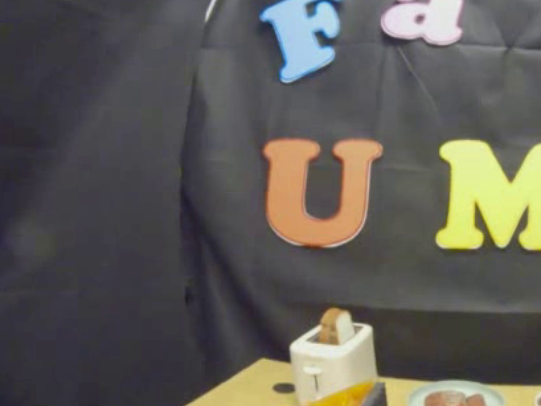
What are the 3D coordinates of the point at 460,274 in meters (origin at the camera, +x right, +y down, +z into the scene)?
(0.435, 0.194, 0.924)

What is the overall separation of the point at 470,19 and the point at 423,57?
18.3 cm

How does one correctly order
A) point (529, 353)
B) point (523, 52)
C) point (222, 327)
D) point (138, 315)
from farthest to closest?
1. point (222, 327)
2. point (138, 315)
3. point (523, 52)
4. point (529, 353)

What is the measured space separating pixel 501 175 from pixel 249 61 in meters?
0.82

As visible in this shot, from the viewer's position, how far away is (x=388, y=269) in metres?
1.00

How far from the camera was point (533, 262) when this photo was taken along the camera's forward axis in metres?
0.85

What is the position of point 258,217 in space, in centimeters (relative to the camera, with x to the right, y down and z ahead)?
(-3.3, 4.3, 117.7)

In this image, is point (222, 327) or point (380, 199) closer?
point (380, 199)

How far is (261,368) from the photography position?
3.564 ft

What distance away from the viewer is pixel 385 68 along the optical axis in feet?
3.52

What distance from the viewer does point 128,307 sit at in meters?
1.08

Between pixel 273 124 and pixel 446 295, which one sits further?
pixel 273 124

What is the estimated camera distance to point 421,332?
94.8 centimetres

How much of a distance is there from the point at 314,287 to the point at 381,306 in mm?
182

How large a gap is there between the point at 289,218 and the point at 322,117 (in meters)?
0.31

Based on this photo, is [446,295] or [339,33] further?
[339,33]

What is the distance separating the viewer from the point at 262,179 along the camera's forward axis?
1190 millimetres

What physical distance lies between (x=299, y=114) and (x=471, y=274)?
25.82 inches

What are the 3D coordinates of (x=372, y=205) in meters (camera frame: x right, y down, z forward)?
(0.250, 0.007, 1.044)

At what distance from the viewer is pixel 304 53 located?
117.9 centimetres

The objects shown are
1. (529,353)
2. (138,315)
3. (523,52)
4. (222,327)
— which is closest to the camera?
(529,353)

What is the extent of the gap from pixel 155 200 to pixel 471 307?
0.88 m

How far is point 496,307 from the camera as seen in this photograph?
87.2 centimetres
